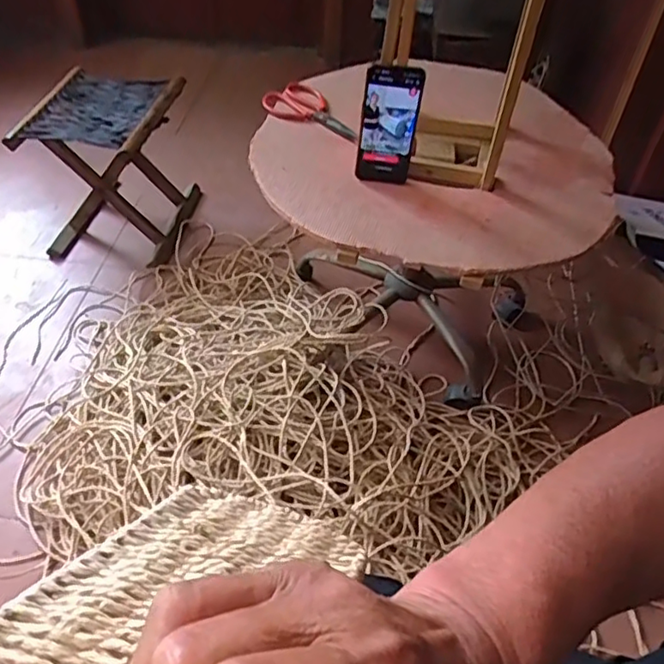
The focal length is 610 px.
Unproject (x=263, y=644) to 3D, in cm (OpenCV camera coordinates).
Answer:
(-1.8, 8.4, 16.3)

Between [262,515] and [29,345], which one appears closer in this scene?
[262,515]

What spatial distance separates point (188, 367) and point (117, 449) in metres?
0.162

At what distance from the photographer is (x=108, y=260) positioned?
1.301 metres

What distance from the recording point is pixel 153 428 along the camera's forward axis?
0.927m

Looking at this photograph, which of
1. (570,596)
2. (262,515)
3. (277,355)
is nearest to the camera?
(570,596)

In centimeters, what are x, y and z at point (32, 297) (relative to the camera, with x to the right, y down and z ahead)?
(-60.8, -7.0, 123.5)

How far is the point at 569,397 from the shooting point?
1060 millimetres

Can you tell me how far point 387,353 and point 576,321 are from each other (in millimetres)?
372

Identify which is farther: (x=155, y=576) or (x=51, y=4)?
(x=51, y=4)

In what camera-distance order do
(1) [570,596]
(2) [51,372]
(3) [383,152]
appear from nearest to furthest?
1. (1) [570,596]
2. (3) [383,152]
3. (2) [51,372]

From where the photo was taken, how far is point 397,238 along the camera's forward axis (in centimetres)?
78.6

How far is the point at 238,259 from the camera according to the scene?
4.231ft

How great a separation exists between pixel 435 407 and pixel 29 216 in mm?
1012

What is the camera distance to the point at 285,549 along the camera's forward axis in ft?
1.084

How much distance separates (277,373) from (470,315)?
1.409ft

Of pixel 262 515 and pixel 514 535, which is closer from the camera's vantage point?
pixel 514 535

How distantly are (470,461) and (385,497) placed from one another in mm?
208

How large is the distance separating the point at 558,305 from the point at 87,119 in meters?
0.968

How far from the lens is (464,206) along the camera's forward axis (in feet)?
2.787

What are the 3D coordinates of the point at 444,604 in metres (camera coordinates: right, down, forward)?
(0.046, 0.110, 0.246)

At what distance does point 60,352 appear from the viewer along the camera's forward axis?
3.785ft

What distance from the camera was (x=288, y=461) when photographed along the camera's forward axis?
2.801 ft
